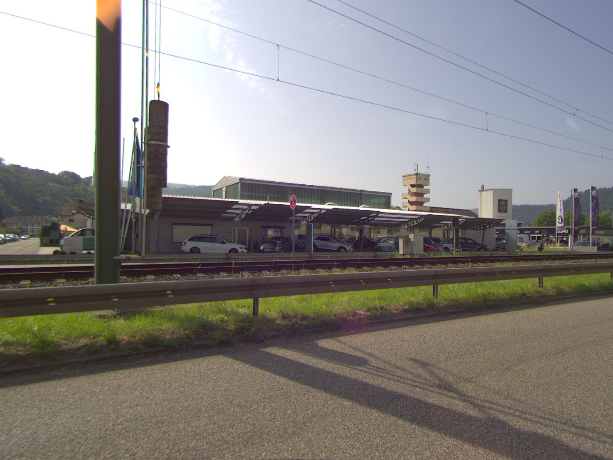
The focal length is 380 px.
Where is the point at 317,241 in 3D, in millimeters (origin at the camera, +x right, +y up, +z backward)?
(870, -981, -32491)

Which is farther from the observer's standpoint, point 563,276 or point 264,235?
point 264,235

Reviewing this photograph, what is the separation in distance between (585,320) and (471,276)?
83.0 inches

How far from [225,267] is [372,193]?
47104mm

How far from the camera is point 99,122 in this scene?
672 centimetres

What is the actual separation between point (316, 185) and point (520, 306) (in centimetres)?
4347

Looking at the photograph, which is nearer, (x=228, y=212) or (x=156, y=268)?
(x=156, y=268)

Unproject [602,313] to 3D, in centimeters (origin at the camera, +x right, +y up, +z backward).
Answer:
(575, -156, -747)

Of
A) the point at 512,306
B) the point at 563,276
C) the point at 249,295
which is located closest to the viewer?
the point at 249,295

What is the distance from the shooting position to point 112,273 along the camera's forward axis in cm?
674

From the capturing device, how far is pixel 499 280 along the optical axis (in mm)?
9982

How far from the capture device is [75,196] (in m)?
25.7

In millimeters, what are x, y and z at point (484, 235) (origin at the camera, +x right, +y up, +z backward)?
(22718, -677, -48883)

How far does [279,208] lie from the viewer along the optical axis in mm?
29705

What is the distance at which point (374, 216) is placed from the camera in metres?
36.5

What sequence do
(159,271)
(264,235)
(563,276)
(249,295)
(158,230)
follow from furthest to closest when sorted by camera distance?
(264,235), (158,230), (563,276), (159,271), (249,295)

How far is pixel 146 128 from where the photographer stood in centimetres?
687

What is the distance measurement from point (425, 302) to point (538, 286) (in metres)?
4.08

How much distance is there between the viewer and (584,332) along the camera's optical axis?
19.5 ft

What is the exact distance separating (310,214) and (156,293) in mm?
26417

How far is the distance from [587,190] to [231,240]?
53.2m

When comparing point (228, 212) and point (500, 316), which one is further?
point (228, 212)

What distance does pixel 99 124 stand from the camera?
6.77m
